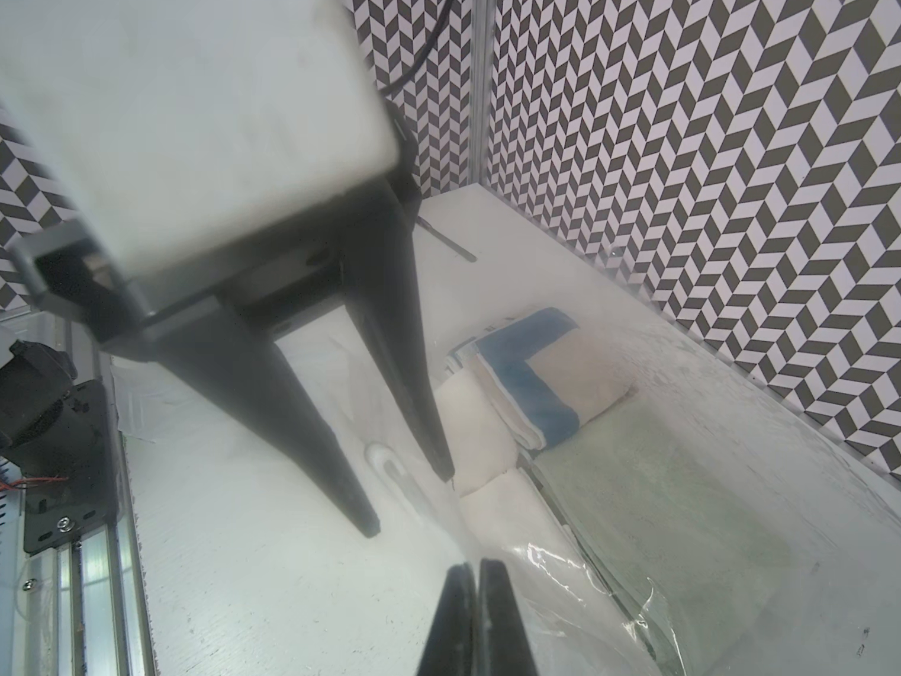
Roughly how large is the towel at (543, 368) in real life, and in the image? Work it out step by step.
Real span ≈ 16.5 cm
Opposite edges: (511, 322), (583, 424)
Apparent span = sqrt((583 - 511)^2 + (424 - 322)^2) = 125 px
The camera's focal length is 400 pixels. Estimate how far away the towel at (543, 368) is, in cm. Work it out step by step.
Distance from the camera = focal length * real span / apparent span = 400 * 16.5 / 125 = 52.8 cm
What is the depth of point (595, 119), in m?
0.586
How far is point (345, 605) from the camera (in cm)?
34.9
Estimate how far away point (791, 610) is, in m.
0.360
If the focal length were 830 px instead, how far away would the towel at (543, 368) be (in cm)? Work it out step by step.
Distance from the camera = focal length * real span / apparent span = 830 * 16.5 / 125 = 109.6 cm
